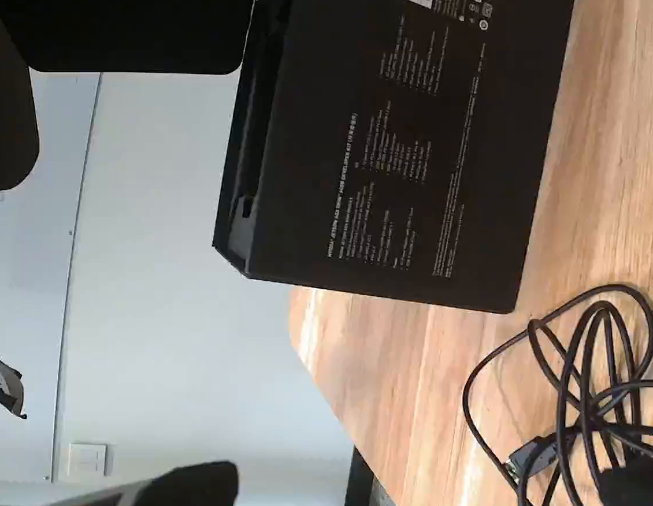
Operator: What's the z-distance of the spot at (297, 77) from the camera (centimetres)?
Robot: I'd say 27.1 cm.
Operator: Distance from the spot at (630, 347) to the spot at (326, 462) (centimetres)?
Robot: roughly 219.1 cm
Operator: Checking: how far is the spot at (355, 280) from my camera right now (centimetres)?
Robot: It's about 28.5 cm away.
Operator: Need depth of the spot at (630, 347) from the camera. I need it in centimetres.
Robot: I'd say 22.0 cm.
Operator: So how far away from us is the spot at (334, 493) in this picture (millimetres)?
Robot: It's 2262 mm away.
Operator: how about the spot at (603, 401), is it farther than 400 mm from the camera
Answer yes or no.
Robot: no
